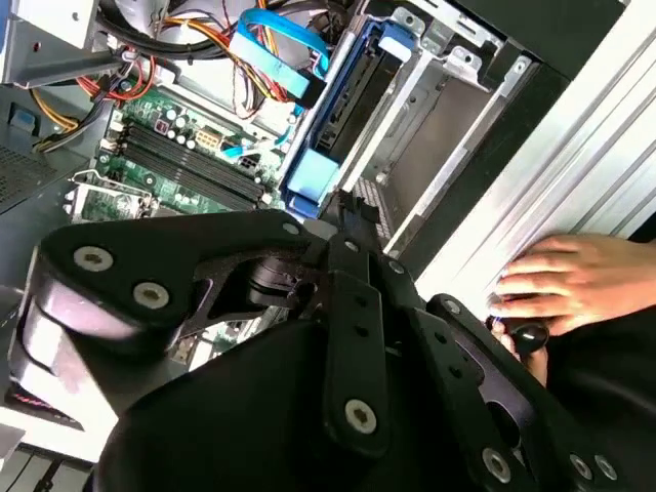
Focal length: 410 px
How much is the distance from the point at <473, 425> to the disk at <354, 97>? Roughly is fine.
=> Approx. 0.18 m.
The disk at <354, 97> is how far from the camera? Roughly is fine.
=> Approx. 0.22 m.
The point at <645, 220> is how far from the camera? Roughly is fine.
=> Approx. 0.42 m.
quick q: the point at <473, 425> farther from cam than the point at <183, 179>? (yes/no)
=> No.
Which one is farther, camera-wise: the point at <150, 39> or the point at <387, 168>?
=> The point at <387, 168>.
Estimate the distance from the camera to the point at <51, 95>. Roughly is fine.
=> Approx. 0.35 m.
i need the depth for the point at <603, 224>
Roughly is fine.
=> Approx. 0.42 m.
